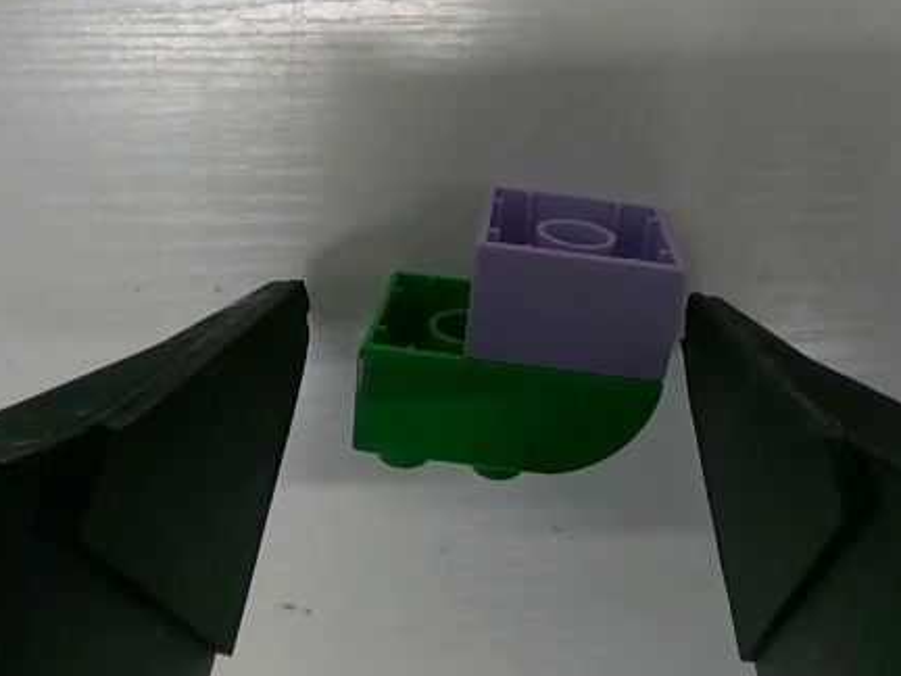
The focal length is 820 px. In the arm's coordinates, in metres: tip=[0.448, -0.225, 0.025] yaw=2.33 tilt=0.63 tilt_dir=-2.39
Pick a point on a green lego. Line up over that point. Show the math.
Green lego: at (497, 418)
Going straight down, the gripper lands at: (490, 307)
Error right in the picture ≈ 0.002 m
Error up in the picture ≈ -0.009 m
Picture right, in the arm's axes = (cos(yaw), sin(yaw)) = (cos(2.33), sin(2.33)) = (-0.688, 0.725)
Picture up, in the arm's axes = (-sin(yaw), cos(yaw)) = (-0.725, -0.688)
Move = error right · picture right + error up · picture up = 0.002 · (-0.688, 0.725) + (-0.009) · (-0.725, -0.688) = (0.005, 0.008) m
Target = tip + move = (0.448, -0.225) + (0.005, 0.008) = (0.453, -0.217) m
Distance to move = √(0.005² + 0.008²) = 0.009 m
Lined up before the move (within 0.02 m)? 0.009 < 0.02, so yes
